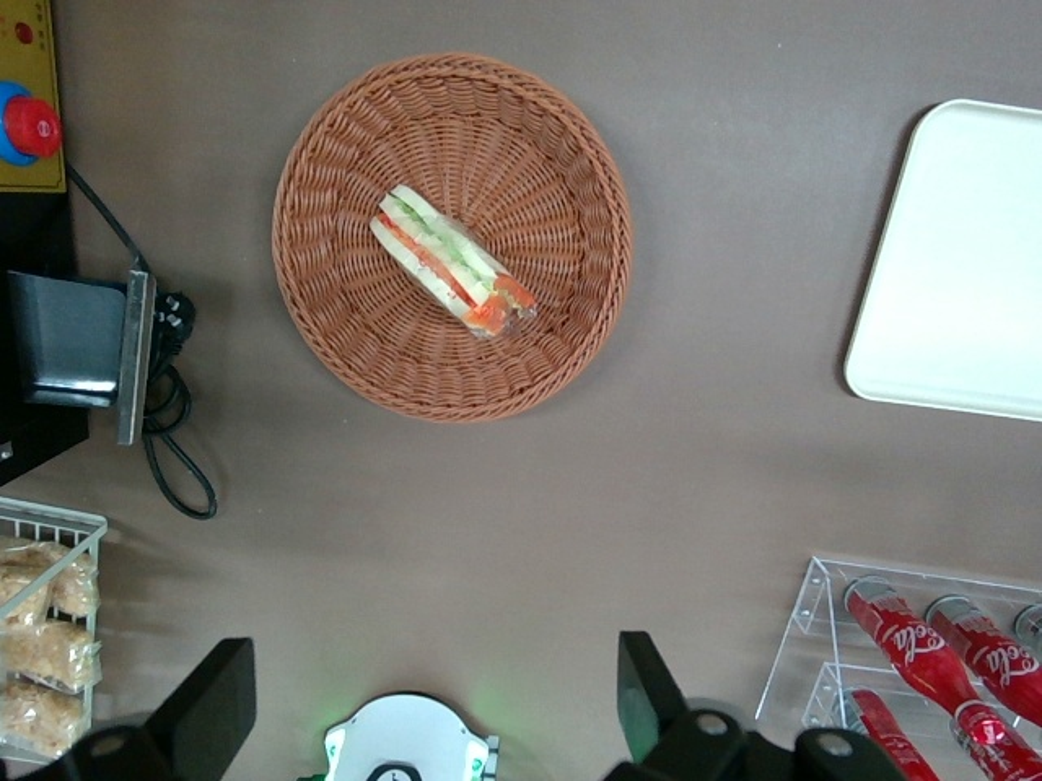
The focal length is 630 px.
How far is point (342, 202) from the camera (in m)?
0.54
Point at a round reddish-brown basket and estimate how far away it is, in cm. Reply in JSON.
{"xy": [538, 350], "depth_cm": 56.8}
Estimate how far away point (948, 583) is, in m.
0.67
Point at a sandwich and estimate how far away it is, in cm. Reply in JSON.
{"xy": [453, 264], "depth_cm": 46.5}
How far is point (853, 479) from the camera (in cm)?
63.5
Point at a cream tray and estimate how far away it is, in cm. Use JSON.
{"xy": [959, 262], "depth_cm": 56.7}
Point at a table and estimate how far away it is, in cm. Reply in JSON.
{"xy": [538, 537], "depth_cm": 65.3}
